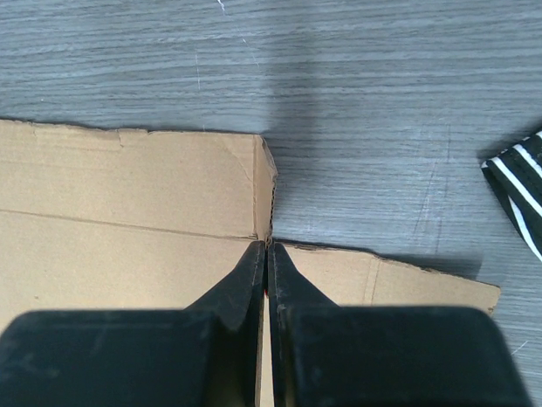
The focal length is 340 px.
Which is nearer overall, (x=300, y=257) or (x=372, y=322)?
(x=372, y=322)

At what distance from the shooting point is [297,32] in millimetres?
151

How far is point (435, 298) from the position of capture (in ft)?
0.617

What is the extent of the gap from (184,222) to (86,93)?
0.086 m

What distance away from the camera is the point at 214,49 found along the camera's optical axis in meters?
0.160

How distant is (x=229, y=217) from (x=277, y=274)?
97 mm

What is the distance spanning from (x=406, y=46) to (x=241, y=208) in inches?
4.36

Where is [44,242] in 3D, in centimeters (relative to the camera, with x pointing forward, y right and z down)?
(22.6, -15.1, 2.6)

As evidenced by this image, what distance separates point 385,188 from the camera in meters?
0.171

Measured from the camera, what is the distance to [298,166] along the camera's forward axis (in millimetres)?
175

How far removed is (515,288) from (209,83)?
0.627 feet

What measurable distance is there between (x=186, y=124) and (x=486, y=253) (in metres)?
0.169

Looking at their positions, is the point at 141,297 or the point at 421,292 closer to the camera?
the point at 421,292

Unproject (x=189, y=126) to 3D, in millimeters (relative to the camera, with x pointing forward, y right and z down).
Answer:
(177, -42, -40)

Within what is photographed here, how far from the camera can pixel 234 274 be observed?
10.2 cm

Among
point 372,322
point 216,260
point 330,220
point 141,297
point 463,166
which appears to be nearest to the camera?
point 372,322

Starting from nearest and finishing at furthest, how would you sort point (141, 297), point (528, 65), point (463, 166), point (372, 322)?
1. point (372, 322)
2. point (528, 65)
3. point (463, 166)
4. point (141, 297)

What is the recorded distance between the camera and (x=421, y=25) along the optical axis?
0.142m

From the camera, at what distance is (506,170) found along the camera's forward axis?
5.82 inches

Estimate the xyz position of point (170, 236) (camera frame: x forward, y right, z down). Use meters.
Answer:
(0.206, -0.060, 0.020)

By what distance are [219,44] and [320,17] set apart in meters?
0.047

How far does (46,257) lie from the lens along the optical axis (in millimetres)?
231

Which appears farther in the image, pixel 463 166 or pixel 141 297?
pixel 141 297
